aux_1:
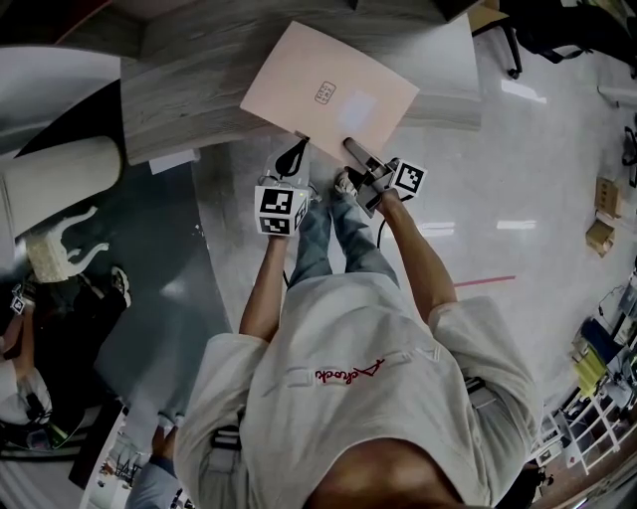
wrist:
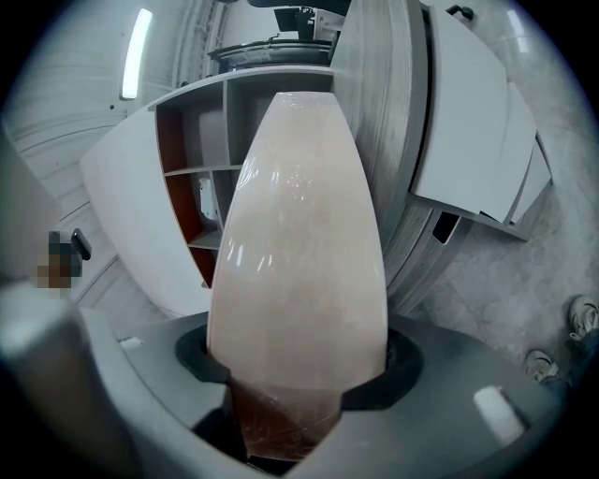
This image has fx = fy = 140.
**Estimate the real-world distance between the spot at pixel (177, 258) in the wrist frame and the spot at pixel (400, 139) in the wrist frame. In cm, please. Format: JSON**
{"result_cm": 114.3}

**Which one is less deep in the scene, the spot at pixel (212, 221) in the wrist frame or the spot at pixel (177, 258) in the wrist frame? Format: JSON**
{"result": "spot at pixel (212, 221) in the wrist frame"}

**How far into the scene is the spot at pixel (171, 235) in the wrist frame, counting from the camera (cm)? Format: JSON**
{"result_cm": 66.8}

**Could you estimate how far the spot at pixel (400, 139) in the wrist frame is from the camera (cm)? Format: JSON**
{"result_cm": 6.1}

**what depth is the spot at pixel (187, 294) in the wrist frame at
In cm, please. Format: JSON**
{"result_cm": 102.5}

